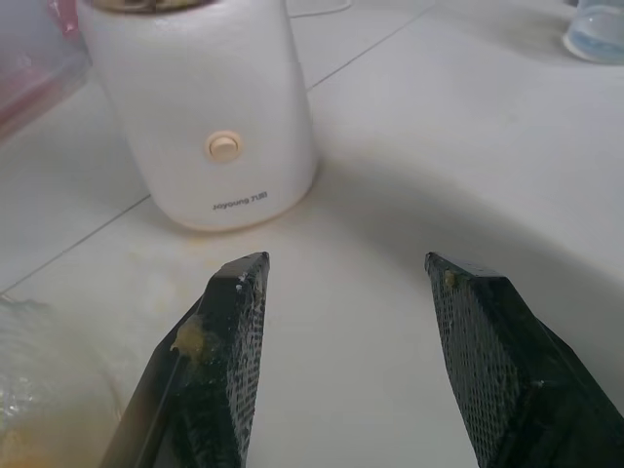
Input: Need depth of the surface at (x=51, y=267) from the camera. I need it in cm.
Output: ~28.7 centimetres.
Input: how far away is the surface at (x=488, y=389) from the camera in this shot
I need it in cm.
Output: ~6.8 centimetres.
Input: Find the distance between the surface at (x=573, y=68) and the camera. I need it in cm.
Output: ~38.2 centimetres.
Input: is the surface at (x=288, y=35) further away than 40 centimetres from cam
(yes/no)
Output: No.
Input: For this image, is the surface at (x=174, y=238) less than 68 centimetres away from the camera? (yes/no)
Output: Yes.
